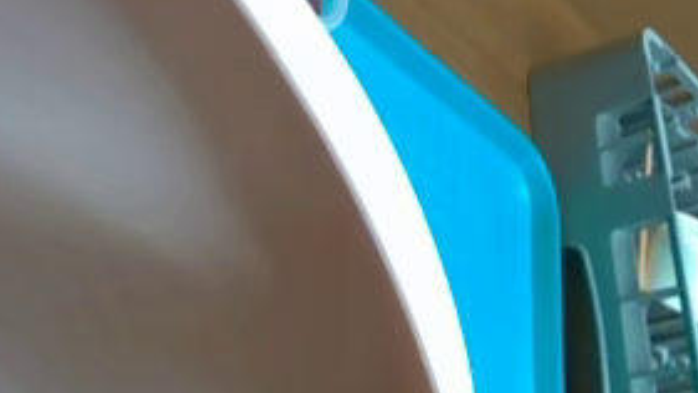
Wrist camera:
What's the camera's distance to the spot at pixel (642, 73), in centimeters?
58.3
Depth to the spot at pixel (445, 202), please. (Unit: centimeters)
50.4
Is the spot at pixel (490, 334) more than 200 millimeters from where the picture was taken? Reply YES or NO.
YES
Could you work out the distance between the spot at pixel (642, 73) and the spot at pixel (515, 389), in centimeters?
25.7
